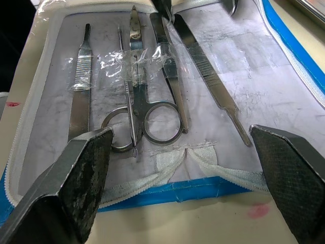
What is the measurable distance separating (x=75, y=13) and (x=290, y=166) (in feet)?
0.59

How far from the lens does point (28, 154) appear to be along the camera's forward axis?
0.306ft

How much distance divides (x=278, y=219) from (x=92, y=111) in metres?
0.10

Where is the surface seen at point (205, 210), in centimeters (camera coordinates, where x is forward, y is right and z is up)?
(8.6, 1.9, -3.9)

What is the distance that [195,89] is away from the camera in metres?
0.12

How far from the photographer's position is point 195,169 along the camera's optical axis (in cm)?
9.2

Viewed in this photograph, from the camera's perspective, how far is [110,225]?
0.270 feet

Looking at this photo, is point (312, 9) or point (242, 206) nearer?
point (242, 206)

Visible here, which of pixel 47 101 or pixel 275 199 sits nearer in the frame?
pixel 275 199

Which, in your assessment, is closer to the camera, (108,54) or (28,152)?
(28,152)

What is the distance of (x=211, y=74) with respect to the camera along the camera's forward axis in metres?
0.12

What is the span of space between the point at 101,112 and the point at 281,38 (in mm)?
131

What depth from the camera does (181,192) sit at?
8.7 cm

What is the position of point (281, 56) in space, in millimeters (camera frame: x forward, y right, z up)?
(127, 78, 42)

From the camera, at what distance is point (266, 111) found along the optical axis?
107 mm

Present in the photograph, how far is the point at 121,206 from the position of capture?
0.09 m

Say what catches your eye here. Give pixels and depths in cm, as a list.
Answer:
- instruments (138,94): 11.5 cm
